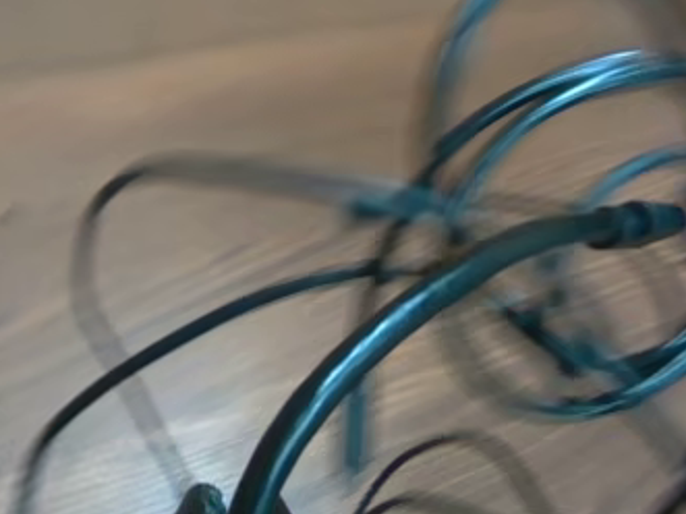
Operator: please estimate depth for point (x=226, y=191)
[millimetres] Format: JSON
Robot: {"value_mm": 571}
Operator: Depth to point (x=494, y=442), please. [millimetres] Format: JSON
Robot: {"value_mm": 491}
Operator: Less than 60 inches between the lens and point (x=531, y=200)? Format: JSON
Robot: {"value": true}
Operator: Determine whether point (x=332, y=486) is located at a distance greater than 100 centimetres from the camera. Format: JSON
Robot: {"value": false}
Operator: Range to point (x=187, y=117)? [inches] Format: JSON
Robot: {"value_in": 24.3}
